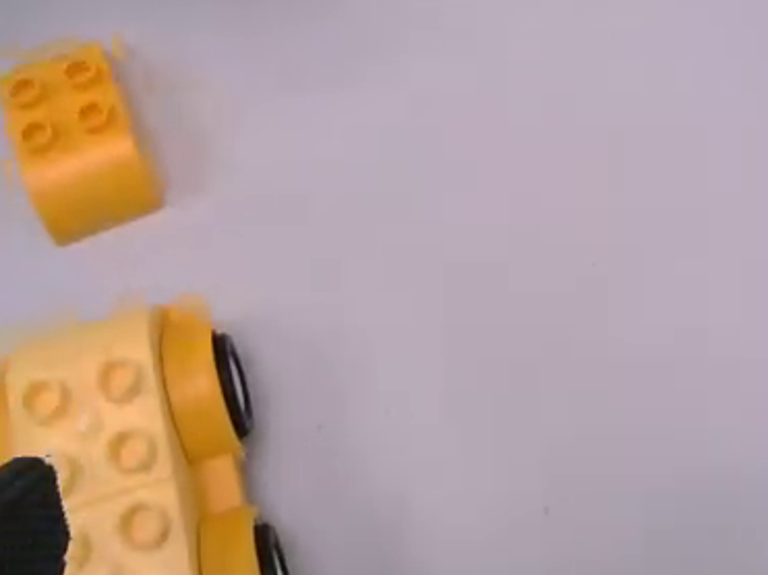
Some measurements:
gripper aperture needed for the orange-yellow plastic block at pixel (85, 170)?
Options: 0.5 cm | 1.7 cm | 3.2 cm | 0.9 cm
3.2 cm
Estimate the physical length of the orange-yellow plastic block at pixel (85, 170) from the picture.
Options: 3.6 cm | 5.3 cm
5.3 cm
